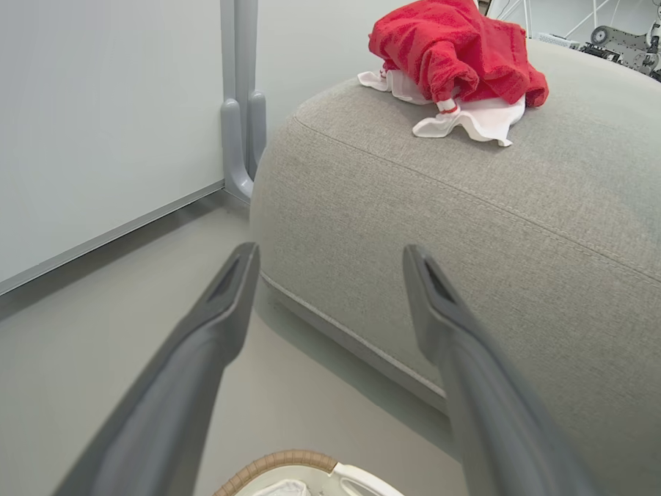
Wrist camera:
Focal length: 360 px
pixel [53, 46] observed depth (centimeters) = 37.5
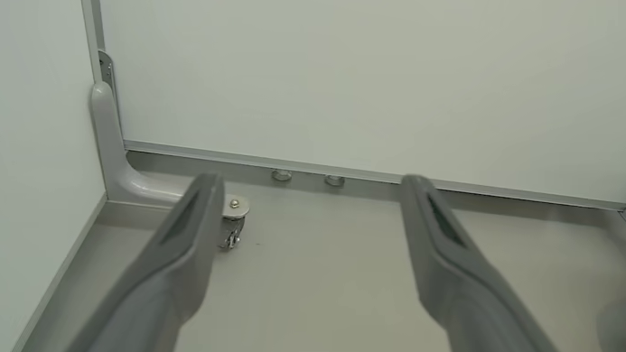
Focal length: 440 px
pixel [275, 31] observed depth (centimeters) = 62.5
